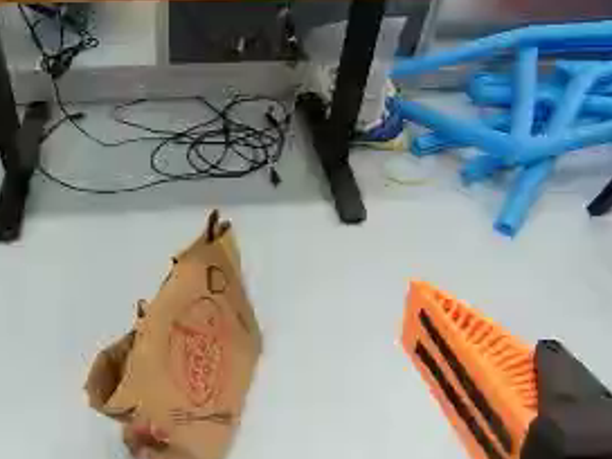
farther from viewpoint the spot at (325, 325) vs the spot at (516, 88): the spot at (516, 88)
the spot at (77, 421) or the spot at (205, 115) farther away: the spot at (205, 115)
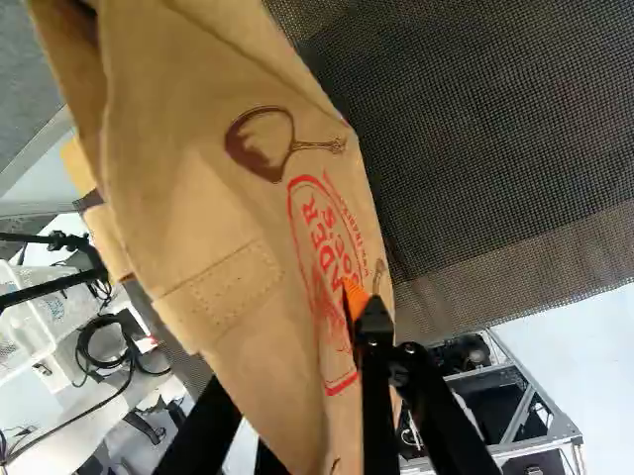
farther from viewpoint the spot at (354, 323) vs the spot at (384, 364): the spot at (354, 323)
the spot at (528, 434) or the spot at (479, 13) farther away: the spot at (528, 434)
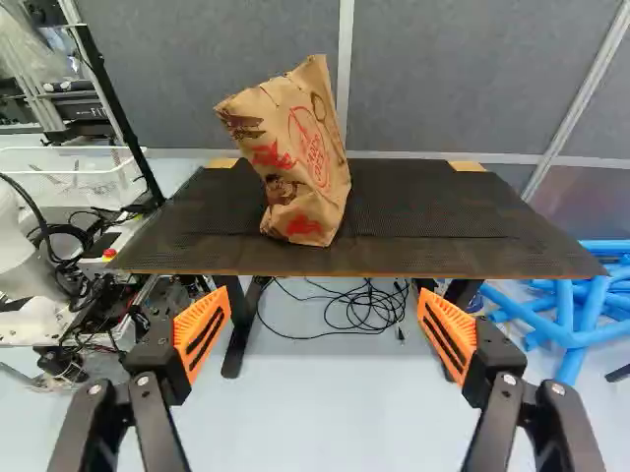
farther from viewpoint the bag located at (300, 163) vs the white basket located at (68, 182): the white basket
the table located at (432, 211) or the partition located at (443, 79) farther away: the partition
